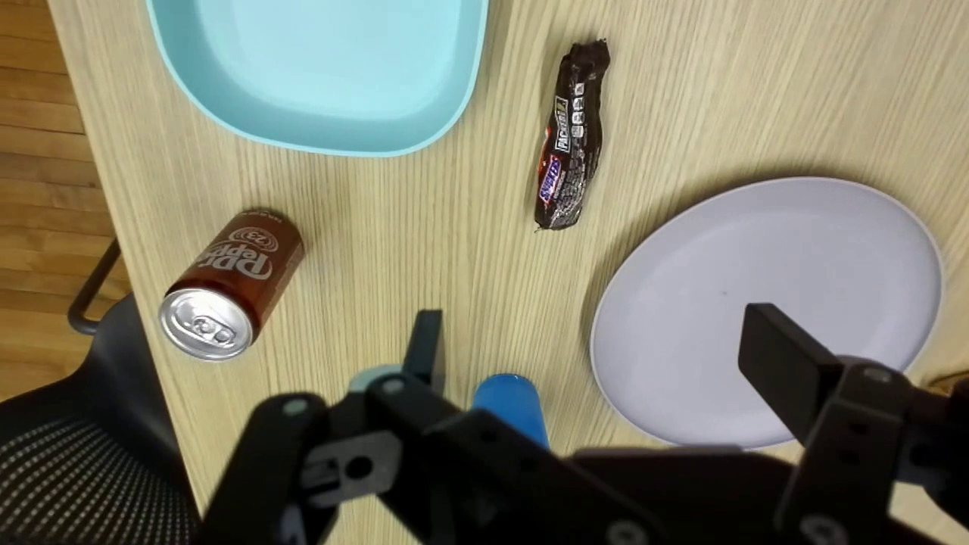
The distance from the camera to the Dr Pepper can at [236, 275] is 0.33 metres.
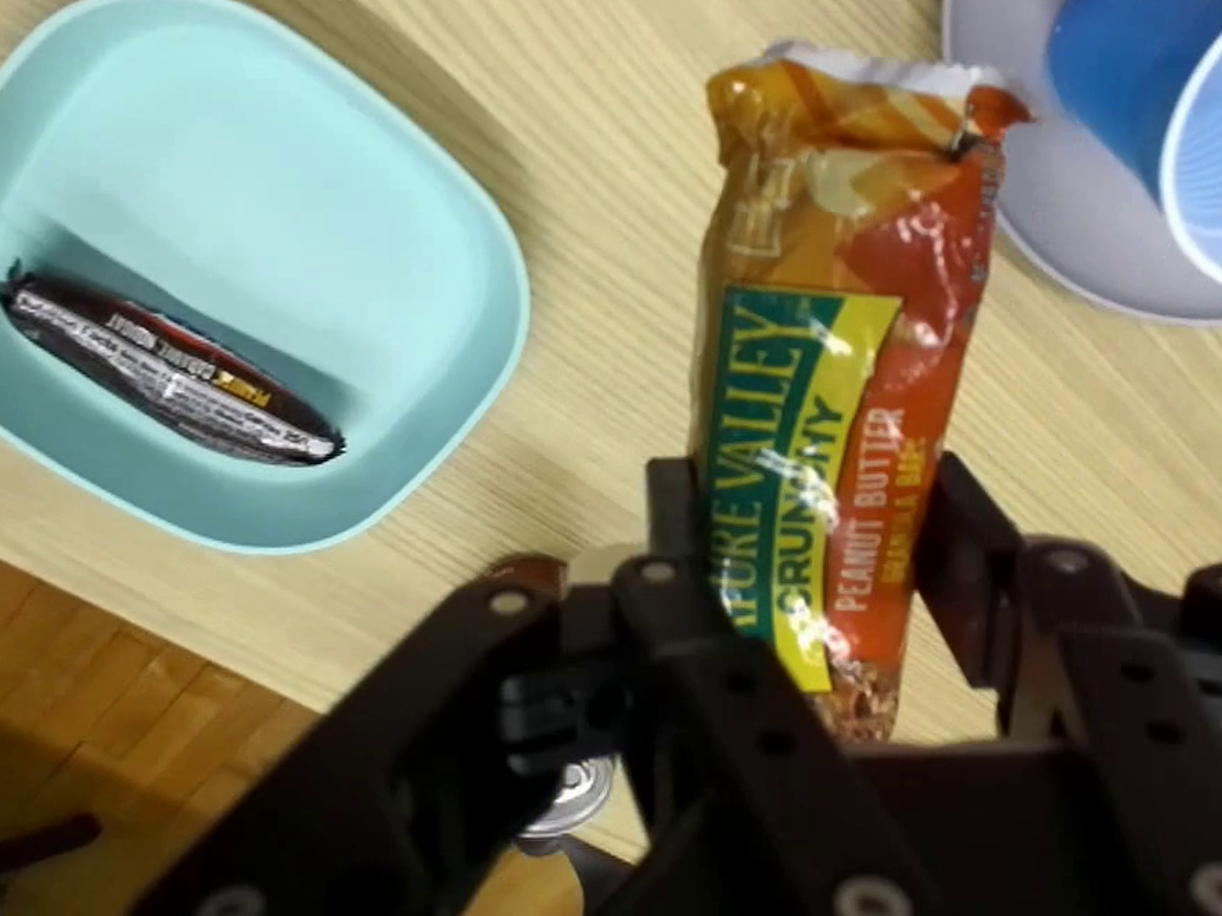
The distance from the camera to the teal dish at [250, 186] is 0.36 metres.
